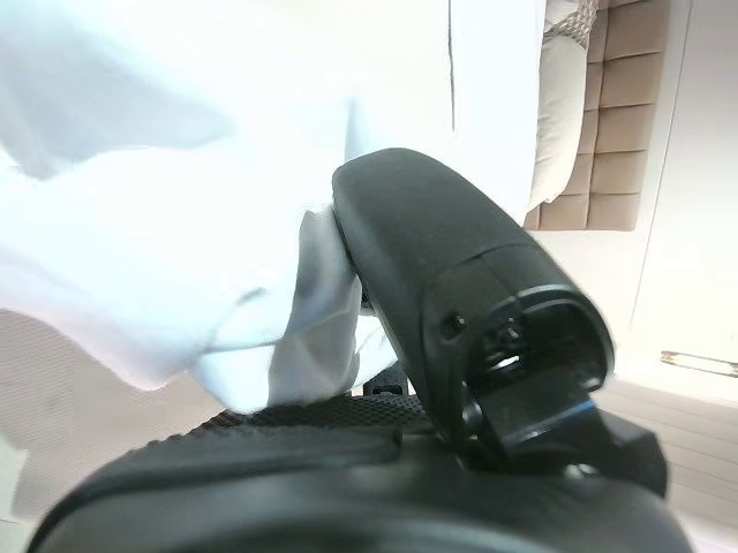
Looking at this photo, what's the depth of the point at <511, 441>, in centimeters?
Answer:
4.8
